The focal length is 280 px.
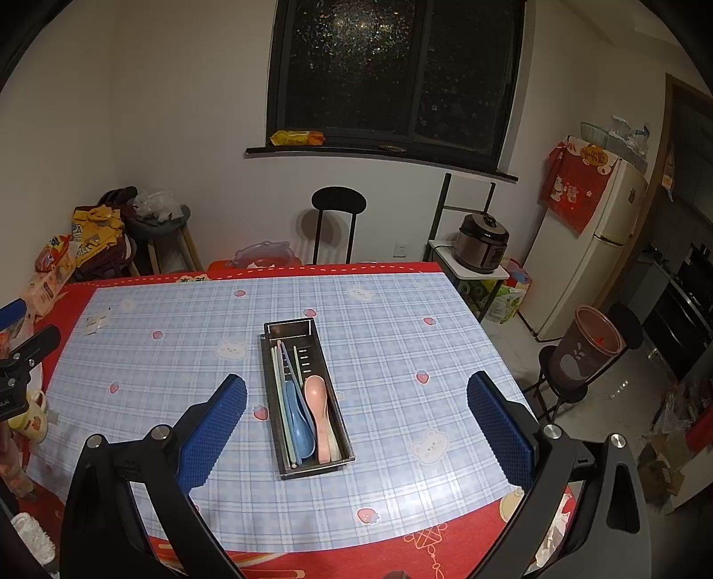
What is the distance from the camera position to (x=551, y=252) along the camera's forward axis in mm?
1492

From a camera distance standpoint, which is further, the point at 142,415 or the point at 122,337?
the point at 122,337

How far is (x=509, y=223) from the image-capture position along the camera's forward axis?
169.3 cm

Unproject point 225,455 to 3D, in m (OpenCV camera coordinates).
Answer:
(-0.199, 0.245, 0.336)

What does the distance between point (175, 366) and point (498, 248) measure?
56.61 inches

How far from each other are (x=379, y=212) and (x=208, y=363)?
4.101 ft

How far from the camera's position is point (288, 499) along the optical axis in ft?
0.991

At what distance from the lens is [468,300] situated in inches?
67.24

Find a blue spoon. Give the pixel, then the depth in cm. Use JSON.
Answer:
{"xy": [299, 414], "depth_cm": 39.6}

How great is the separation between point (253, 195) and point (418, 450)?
1302mm

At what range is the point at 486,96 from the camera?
1206mm

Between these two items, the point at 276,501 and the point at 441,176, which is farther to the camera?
the point at 441,176

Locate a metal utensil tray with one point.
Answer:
(272, 392)

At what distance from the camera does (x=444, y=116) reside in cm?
128.4

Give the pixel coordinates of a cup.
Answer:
(34, 419)

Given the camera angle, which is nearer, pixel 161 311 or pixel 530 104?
pixel 161 311

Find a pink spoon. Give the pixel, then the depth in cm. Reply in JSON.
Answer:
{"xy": [317, 403], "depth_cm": 40.0}

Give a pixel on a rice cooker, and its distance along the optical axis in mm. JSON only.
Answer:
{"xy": [484, 243], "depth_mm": 1279}

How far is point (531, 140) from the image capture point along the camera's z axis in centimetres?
128.9

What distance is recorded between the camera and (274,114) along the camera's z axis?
107.9 cm

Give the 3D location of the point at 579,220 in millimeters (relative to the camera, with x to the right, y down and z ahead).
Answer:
(1363, -460, 1199)

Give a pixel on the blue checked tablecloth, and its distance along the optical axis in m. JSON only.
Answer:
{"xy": [178, 370], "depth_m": 0.436}

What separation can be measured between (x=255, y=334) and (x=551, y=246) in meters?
1.856
